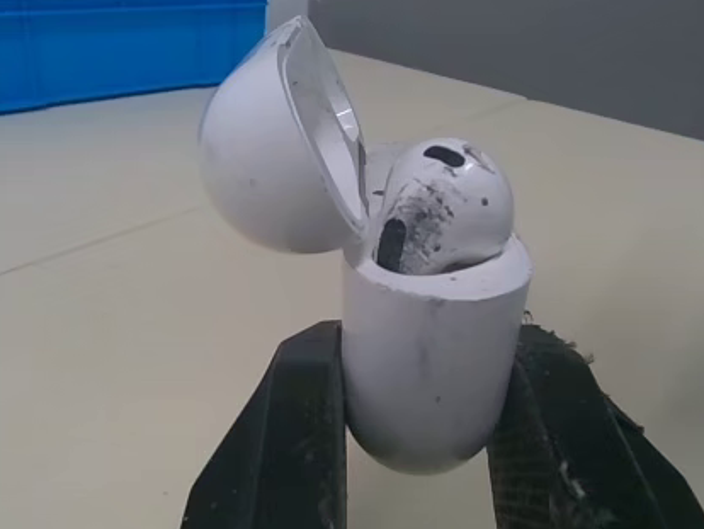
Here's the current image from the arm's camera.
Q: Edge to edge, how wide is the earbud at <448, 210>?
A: about 0.014 metres
